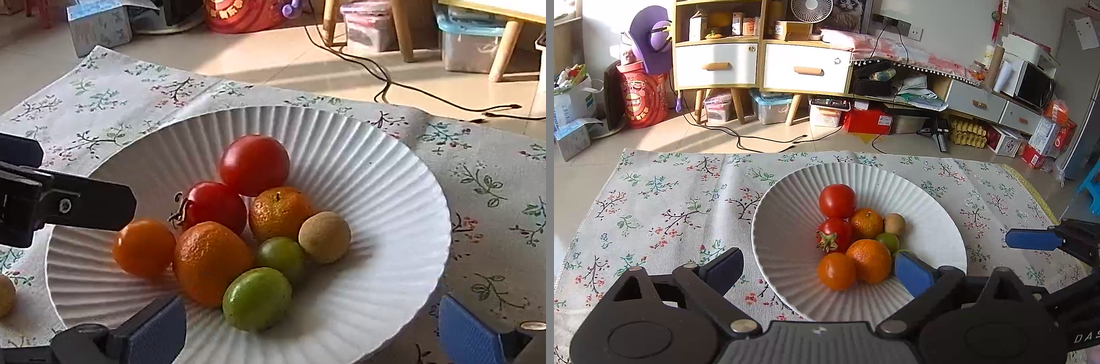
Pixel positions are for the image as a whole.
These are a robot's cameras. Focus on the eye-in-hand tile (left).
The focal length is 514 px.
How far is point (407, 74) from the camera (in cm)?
117.5
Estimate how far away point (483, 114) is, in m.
1.023
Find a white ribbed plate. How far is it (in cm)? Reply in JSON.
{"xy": [385, 197], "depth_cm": 28.0}
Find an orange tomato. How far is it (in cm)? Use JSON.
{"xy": [145, 246], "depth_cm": 24.2}
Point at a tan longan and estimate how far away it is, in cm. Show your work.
Position in the image: (326, 238)
Endpoints: (310, 217), (342, 258)
Apparent size = sqrt((342 - 310)^2 + (258 - 217)^2) = 52 px
Actual size ≈ 2.6 cm
Distance = focal length * actual size / apparent size = 514 * 2.6 / 52 = 25.7 cm
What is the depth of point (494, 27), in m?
1.071
